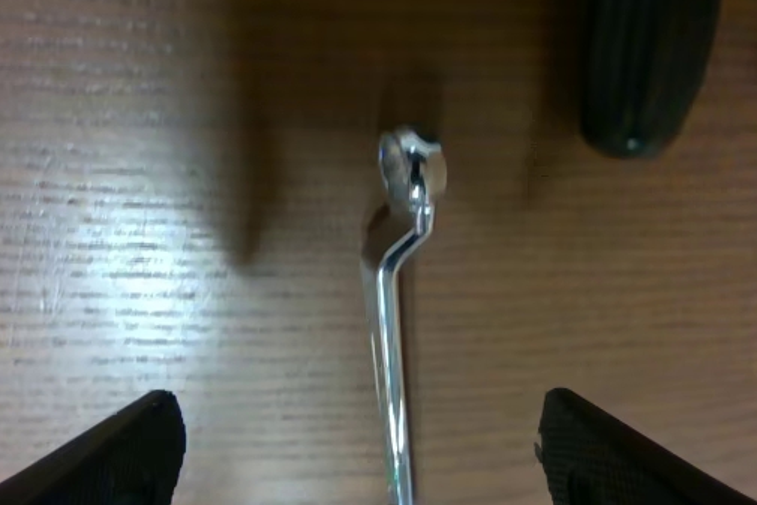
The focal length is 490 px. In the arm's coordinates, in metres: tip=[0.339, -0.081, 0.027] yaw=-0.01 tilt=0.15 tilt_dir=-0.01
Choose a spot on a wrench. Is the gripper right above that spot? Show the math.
Wrench: pixel (393, 357)
Going straight down, the gripper lands at: (331, 319)
Offset right in the picture ≈ 0.017 m
Offset up in the picture ≈ -0.013 m
Picture right, in the arm's axes = (cos(yaw), sin(yaw)) = (cos(-0.01), sin(-0.01)) = (1.000, -0.010)
Picture up, in the arm's axes = (-sin(yaw), cos(yaw)) = (0.010, 1.000)
Move = offset right × picture right + offset up × picture up = 0.017 × (1.000, -0.010) + (-0.013) × (0.010, 1.000) = (0.017, -0.013) m
Target = tip + move = (0.339, -0.081) + (0.017, -0.013) = (0.356, -0.094) m
Distance to move = √(0.017² + (-0.013)²) = 0.021 m
Lined up (within 0.02 m)? 0.021 ≥ 0.02, so no
